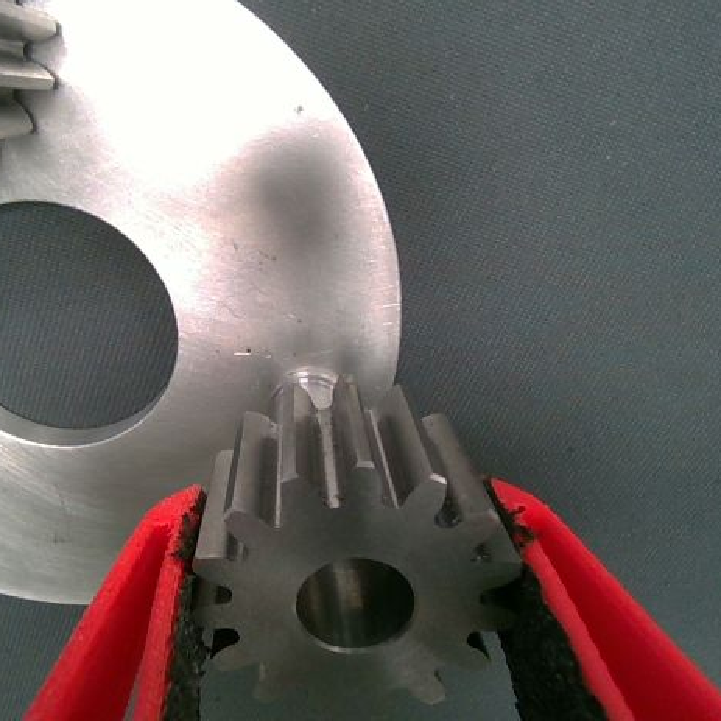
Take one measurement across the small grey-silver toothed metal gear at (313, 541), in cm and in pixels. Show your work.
Physical size: about 3.9 cm
Opposite edges: (198, 541), (509, 541)
Size in pixels = 509 - 198 = 311 px
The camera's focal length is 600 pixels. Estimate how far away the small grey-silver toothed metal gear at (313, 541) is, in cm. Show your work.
Distance from the camera = focal length * physical size / size in pixels = 600 * 3.9 / 311 = 7.5 cm
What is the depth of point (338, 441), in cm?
7.9
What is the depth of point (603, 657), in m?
0.07
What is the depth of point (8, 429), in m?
0.12
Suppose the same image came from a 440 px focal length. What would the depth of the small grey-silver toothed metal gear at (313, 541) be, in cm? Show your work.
Distance from the camera = focal length * physical size / size in pixels = 440 * 3.9 / 311 = 5.5 cm
